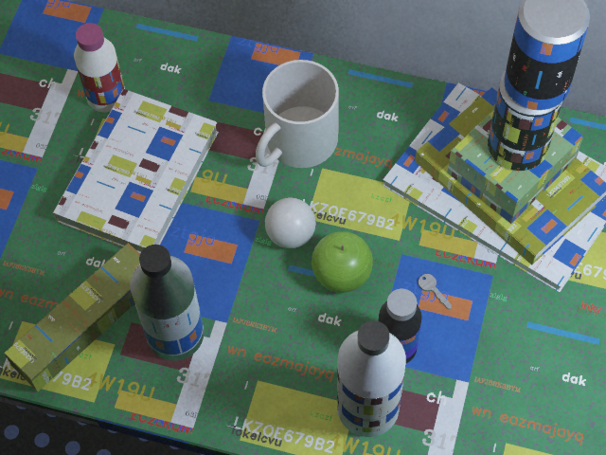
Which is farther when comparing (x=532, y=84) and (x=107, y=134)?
(x=107, y=134)

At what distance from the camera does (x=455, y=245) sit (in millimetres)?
1485

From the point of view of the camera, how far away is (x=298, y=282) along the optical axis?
4.816ft

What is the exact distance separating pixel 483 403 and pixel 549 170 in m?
0.26

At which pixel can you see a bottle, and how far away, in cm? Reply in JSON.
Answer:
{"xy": [370, 379], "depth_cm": 125.3}

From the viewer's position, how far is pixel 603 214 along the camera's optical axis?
1.48 meters

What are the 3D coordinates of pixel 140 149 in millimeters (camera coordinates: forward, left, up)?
(1524, 188, 90)

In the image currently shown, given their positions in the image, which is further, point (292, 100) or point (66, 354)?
point (292, 100)

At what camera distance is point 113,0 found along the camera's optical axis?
6.976 ft

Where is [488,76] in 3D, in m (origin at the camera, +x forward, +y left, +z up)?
(2.032, -0.286, 0.233)

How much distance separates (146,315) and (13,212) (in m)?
0.28

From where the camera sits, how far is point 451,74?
2.05 m

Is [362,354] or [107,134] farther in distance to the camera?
[107,134]

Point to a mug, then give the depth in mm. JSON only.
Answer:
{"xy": [300, 102], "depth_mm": 1561}

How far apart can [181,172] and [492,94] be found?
0.37m

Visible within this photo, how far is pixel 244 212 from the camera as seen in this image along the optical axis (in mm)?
1509

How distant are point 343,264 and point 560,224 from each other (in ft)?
0.81

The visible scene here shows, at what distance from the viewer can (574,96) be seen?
2018 mm

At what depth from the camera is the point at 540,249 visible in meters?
1.44
